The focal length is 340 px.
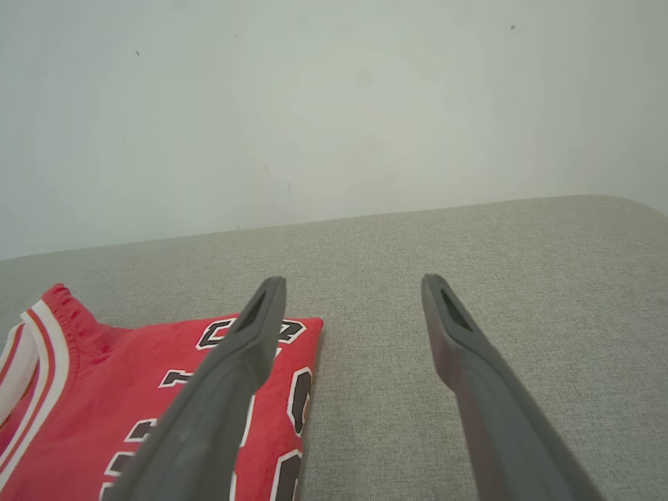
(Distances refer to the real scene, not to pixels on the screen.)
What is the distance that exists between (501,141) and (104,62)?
65.8cm

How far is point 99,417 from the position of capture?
0.635 ft

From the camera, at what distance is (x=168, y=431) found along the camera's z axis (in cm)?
6.3

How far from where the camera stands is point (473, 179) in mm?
602

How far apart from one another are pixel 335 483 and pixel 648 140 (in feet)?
2.355

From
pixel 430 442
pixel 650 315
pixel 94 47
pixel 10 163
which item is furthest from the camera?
pixel 10 163

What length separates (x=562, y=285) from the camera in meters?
0.263

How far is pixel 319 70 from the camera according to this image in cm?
55.7

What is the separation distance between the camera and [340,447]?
7.28 inches

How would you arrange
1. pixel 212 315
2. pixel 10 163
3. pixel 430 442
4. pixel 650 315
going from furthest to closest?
pixel 10 163 → pixel 212 315 → pixel 650 315 → pixel 430 442

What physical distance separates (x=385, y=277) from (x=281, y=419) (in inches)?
6.57

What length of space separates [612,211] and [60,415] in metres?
0.532

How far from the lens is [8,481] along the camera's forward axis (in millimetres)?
170

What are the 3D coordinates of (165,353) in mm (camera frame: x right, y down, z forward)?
(-110, 68, 229)

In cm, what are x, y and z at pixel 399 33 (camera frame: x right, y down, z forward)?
(9.8, -32.2, 52.2)

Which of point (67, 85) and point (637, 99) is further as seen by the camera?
point (67, 85)

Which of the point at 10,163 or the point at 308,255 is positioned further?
the point at 10,163

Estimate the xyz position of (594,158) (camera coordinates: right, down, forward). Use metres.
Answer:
(0.451, -0.161, 0.560)

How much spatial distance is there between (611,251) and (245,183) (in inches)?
22.21

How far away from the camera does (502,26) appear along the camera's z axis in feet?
1.635

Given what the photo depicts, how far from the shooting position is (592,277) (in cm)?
26.6

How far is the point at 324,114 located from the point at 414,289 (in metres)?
0.401

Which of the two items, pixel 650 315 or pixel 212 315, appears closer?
pixel 650 315
